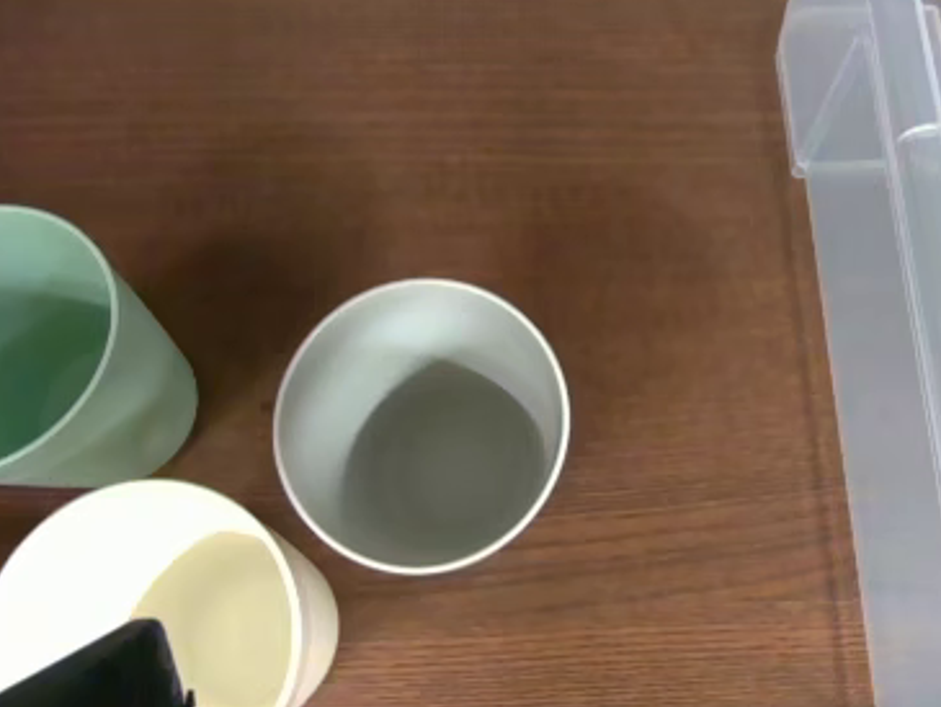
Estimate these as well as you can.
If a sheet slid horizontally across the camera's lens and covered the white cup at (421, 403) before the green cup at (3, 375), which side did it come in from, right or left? Right.
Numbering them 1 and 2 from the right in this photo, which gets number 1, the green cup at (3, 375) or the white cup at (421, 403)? The white cup.
